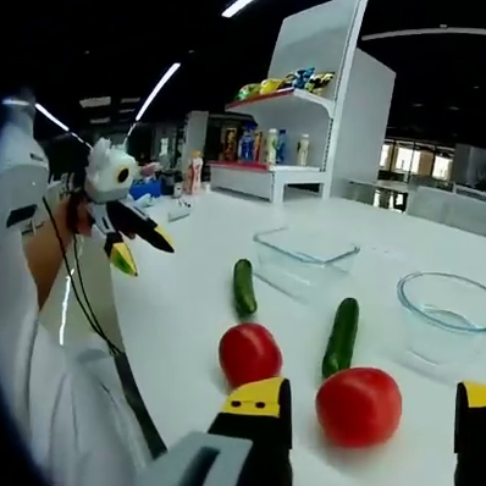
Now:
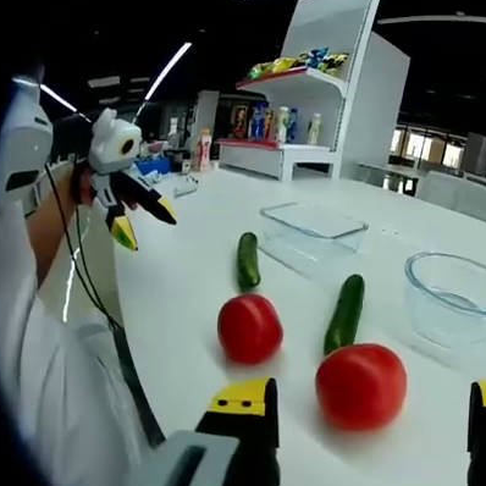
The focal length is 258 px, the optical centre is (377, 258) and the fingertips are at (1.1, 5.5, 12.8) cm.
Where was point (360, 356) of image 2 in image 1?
[357, 379]
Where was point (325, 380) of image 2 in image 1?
[324, 402]
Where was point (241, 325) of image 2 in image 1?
[241, 353]
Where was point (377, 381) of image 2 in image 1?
[373, 402]
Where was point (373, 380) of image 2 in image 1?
[369, 401]
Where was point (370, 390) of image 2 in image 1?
[366, 410]
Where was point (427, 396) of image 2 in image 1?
[422, 413]
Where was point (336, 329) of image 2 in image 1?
[333, 353]
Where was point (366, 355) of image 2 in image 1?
[363, 378]
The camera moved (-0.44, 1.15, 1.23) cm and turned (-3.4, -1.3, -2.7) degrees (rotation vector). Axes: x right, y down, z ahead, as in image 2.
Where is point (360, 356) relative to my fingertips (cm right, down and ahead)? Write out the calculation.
Same point in image 1: (357, 379)
Lens distortion: too large to triangulate
Depth: about 18.2 cm
Right of the camera: about -1.2 cm
Down from the camera: about 7.2 cm
Offset = (right, down, depth) - fingertips = (-1.2, 7.2, 18.2) - (1.1, 5.5, 12.8) = (-2.3, 1.7, 5.4) cm
Between the fingers? no
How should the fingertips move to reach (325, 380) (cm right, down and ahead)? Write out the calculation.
Same point in image 1: (324, 402)
Lens distortion: too large to triangulate
Depth: about 17.5 cm
Right of the camera: about -3.9 cm
Down from the camera: about 9.1 cm
Offset = (right, down, depth) - fingertips = (-3.9, 9.1, 17.5) - (1.1, 5.5, 12.8) = (-5.0, 3.6, 4.7) cm
Between the fingers? no
